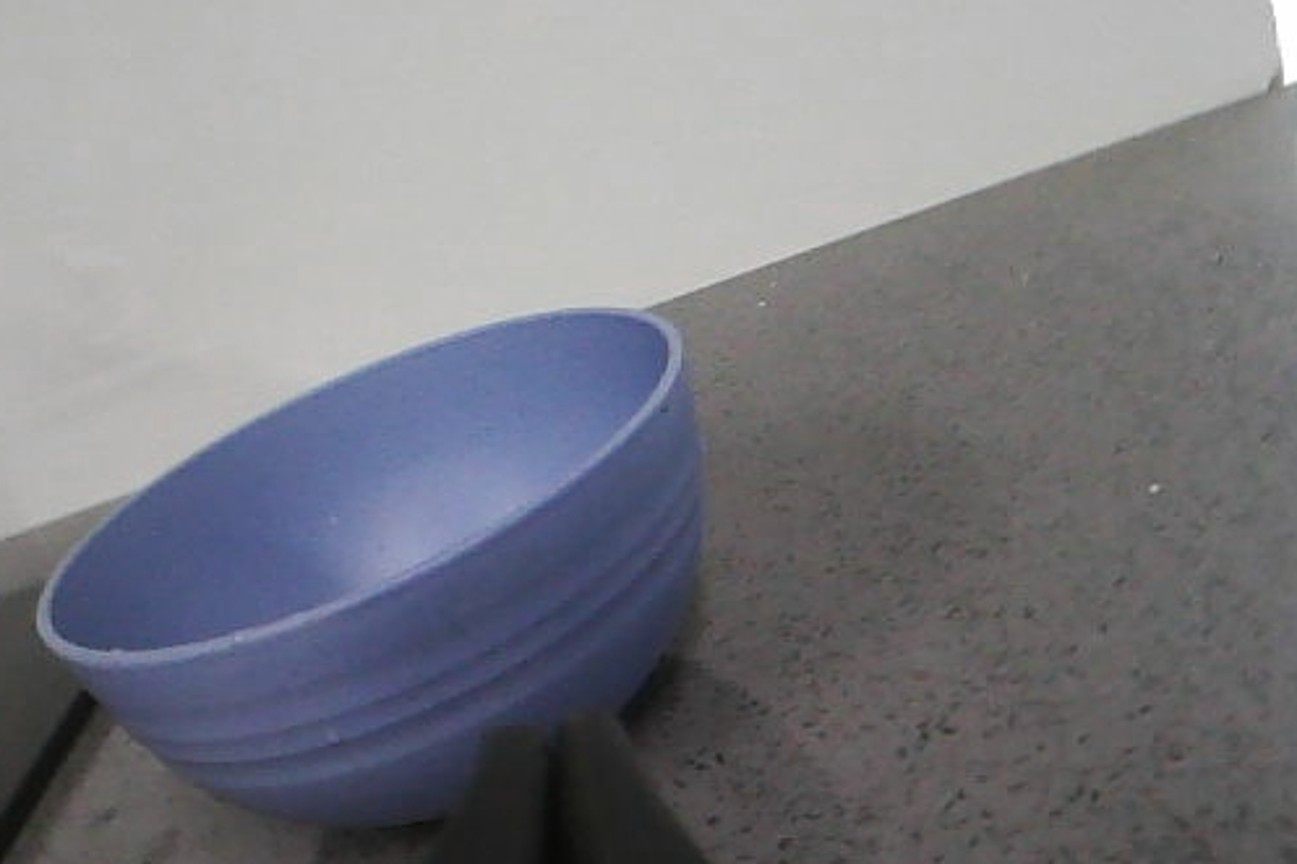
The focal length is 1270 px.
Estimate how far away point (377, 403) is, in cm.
35.1
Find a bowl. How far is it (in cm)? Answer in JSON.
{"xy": [371, 632], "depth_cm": 21.2}
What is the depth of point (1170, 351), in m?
0.35
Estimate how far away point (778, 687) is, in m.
0.27
